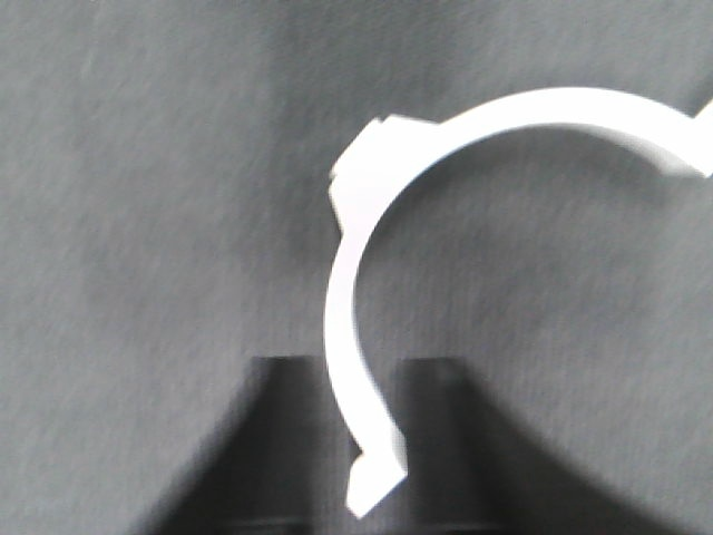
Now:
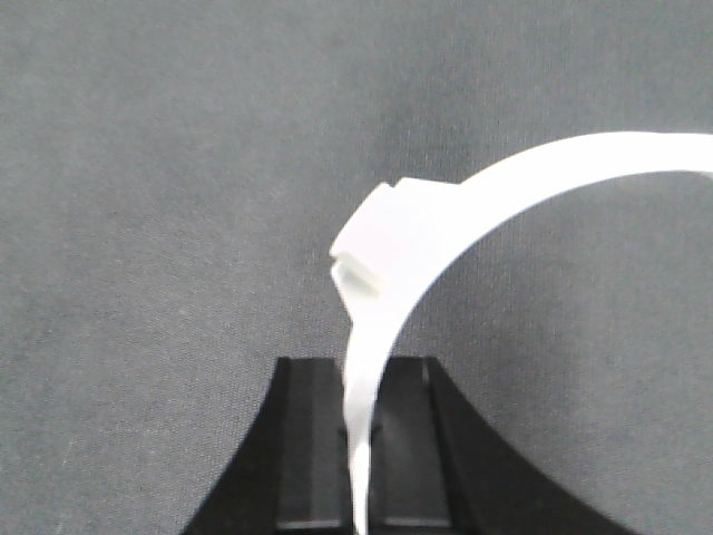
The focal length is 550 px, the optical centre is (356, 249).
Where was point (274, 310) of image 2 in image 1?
[38, 150]
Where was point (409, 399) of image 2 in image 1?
on the gripper
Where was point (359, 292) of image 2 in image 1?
moved
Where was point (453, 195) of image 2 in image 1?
moved
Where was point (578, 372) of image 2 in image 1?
[612, 205]
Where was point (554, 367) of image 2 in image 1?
[567, 200]
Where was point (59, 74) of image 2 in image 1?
out of view
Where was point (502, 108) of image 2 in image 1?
out of view
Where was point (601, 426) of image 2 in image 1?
[648, 294]
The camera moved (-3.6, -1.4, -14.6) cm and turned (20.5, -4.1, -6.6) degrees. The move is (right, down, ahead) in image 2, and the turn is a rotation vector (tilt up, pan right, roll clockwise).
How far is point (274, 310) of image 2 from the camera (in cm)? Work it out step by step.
Match in image 1: (38, 150)
Lens distortion: small
Corrected for the turn = (38, 150) rotated by (-20.5, 4.1, 6.6) degrees = (93, 316)
Shift in x = 93 - 274 = -181 px
Pixels from centre = 93 - 356 = -263 px
Depth = (focal length * move right - pixels from centre * move ahead) / shift = (550 * (-3.6) - (-263) * (-14.6)) / (-181) = (-1980 - 3839.8) / (-181) = -5819.8 / (-181) = 32.2 cm
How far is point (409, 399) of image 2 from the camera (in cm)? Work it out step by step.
Match in image 1: it moves with the camera, so can't triangulate
Estimated depth ≈ 10.1 cm
